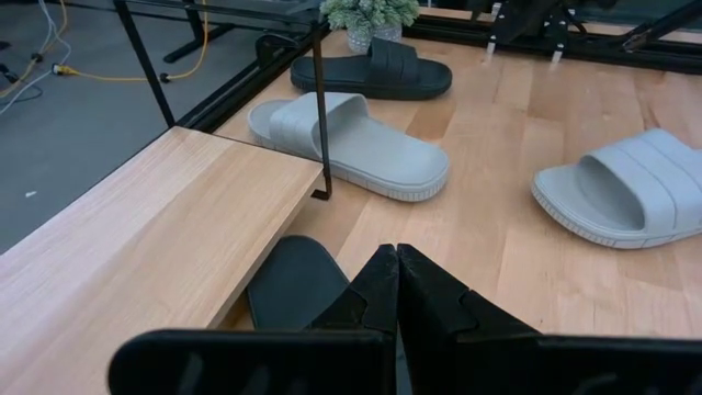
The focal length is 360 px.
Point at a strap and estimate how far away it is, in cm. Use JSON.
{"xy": [393, 69], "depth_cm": 49.9}
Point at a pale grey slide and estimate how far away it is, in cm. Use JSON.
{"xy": [622, 198], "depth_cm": 32.2}
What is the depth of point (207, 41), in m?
3.18
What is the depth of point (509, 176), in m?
0.40
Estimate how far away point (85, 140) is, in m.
2.13
